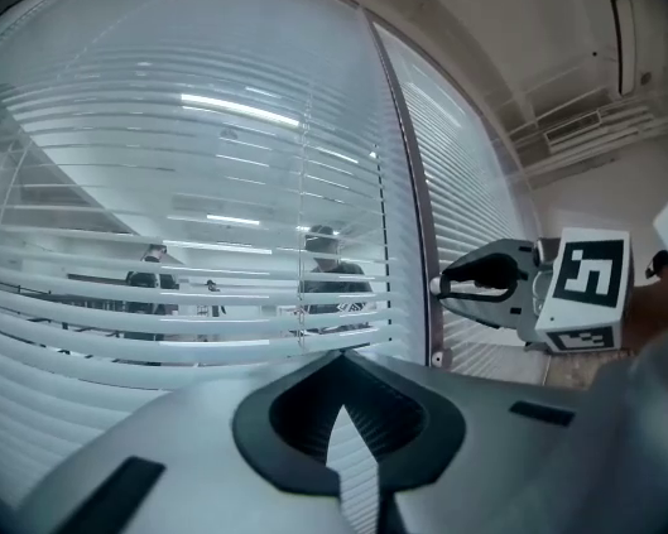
depth difference (the point at 272,318 farther than the point at 203,328) ... 31 millimetres
farther of the point at 229,371 and the point at 429,289 ... The point at 429,289
the point at 219,379 vs the point at 414,351 farther ... The point at 414,351
the point at 443,264 depth from viewpoint ... 280 millimetres
true distance the point at 429,289 to the point at 203,328 ... 246 millimetres
